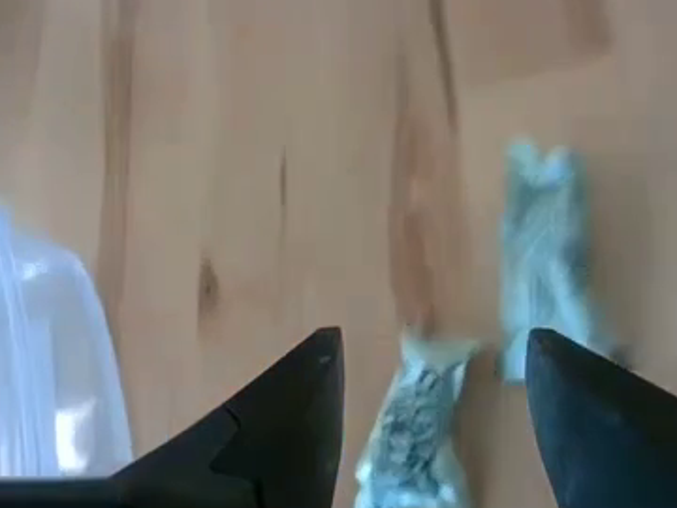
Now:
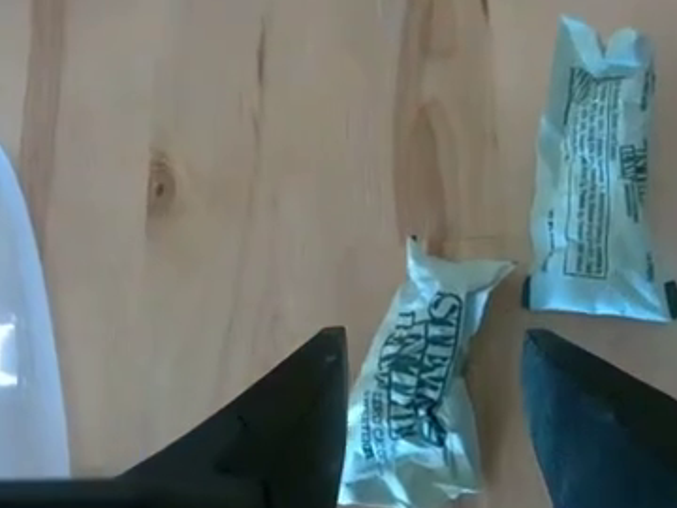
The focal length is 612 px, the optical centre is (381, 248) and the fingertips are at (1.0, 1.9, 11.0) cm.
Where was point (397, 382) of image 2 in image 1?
[395, 446]
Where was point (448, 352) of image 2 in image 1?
[434, 419]
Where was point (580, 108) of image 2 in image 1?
[528, 213]
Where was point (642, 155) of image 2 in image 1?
[578, 248]
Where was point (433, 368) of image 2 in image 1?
[423, 432]
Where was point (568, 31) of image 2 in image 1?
[517, 154]
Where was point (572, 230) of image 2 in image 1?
[529, 311]
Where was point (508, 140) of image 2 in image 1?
[477, 240]
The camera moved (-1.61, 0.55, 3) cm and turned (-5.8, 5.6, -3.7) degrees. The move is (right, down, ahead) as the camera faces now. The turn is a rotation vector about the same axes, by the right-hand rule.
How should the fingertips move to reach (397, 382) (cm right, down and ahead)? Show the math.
Same point in image 1: (395, 446)
Lens distortion: small
With the camera's turn undone = (395, 446) rotated by (5.8, -5.6, 3.7) degrees = (325, 379)
Disparity in x = 325 − 397 = -72 px
Pixels from centre = 325 − 381 = -56 px
Depth = (focal length × move right − pixels from centre × move ahead) ÷ disparity = (612 × (-1.61) − (-56) × 3) ÷ (-72) = (-985.32 − (-168)) ÷ (-72) = -817.32 ÷ (-72) = 11.4 cm
Right of the camera = (x − centre x) × depth ÷ focal length = (397 − 381) × 11.4 ÷ 612 = 0.3 cm
Down from the camera = (y − centre y) × depth ÷ focal length = (382 − 248) × 11.4 ÷ 612 = 2.5 cm
Offset = (right, down, depth) − fingertips = (0.3, 2.5, 11.4) − (1.0, 1.9, 11.0) = (-0.7, 0.6, 0.4) cm
Would the fingertips close on that exact spot? yes
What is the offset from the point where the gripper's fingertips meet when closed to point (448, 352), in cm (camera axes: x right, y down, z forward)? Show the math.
Same point in image 1: (434, 419)
Lens distortion: small
With the camera's turn undone = (434, 419) rotated by (5.8, -5.6, 3.7) degrees = (365, 355)
Disparity in x = 365 − 448 = -83 px
Pixels from centre = 365 − 381 = -16 px
Depth = (focal length × move right − pixels from centre × move ahead) ÷ disparity = (612 × (-1.61) − (-16) × 3) ÷ (-83) = (-985.32 − (-48)) ÷ (-83) = -937.32 ÷ (-83) = 11.3 cm
Right of the camera = (x − centre x) × depth ÷ focal length = (448 − 381) × 11.3 ÷ 612 = 1.2 cm
Down from the camera = (y − centre y) × depth ÷ focal length = (352 − 248) × 11.3 ÷ 612 = 1.9 cm
Offset = (right, down, depth) − fingertips = (1.2, 1.9, 11.3) − (1.0, 1.9, 11.0) = (0.2, 0.0, 0.3) cm
Would the fingertips close on that exact spot? yes
